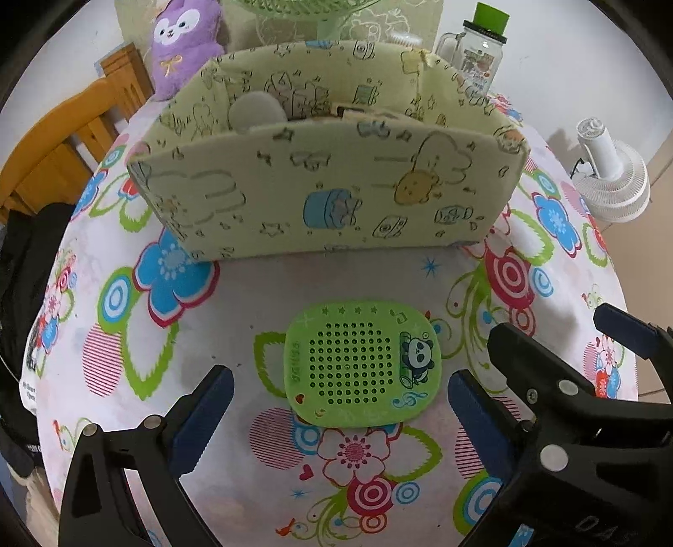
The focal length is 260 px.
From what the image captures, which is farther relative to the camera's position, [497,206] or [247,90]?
[247,90]

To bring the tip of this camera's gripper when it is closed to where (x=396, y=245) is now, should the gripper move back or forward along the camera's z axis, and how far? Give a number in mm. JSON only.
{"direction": "forward", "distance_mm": 32}

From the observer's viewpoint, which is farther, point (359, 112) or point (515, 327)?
point (359, 112)

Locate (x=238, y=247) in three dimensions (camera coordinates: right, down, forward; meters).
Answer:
(-0.061, -0.028, 0.147)

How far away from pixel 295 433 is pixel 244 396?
0.037 metres

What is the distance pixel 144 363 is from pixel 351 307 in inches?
5.84

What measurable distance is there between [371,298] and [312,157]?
0.095m

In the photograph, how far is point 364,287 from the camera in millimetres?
164

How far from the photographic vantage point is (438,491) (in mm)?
118

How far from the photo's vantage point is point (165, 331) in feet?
0.479

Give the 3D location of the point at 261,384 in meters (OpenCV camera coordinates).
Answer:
(-0.045, 0.053, 0.140)

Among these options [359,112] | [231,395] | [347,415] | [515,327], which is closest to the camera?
[515,327]

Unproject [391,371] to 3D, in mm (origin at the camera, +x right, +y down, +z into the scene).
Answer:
(29, 44, 138)

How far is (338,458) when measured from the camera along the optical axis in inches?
4.95

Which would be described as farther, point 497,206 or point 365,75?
point 365,75

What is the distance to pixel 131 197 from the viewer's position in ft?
0.619

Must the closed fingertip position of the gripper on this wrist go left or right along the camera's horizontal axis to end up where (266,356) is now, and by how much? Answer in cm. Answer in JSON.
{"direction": "left", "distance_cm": 4.3}

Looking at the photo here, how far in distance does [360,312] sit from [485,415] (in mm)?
92

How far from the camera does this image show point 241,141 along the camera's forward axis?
7.9 centimetres

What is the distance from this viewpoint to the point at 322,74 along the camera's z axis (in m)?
0.158

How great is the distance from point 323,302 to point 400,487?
124mm

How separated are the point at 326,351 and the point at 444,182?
108 millimetres

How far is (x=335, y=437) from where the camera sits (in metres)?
0.131

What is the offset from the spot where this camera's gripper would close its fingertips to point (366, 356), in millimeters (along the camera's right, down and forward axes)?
(15, 0, 10)

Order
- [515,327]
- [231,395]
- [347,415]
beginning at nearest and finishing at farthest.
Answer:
[515,327] → [231,395] → [347,415]

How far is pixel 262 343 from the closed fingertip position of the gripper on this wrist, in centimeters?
4.9

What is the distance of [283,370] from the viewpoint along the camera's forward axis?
14.3 centimetres
